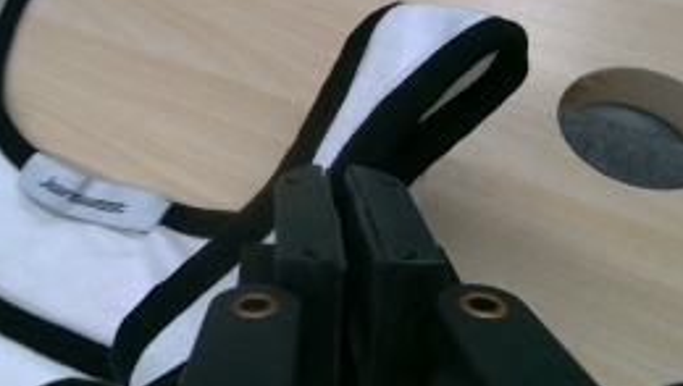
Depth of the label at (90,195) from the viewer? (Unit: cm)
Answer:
~17.9 centimeters.
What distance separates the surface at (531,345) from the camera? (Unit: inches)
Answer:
~2.6 inches.
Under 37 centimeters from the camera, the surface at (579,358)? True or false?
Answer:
True.
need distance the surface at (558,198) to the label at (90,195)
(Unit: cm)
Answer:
~14.6 centimeters.
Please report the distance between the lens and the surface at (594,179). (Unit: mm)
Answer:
~182 millimeters.
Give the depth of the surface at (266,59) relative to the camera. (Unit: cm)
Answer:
~21.4 centimeters.
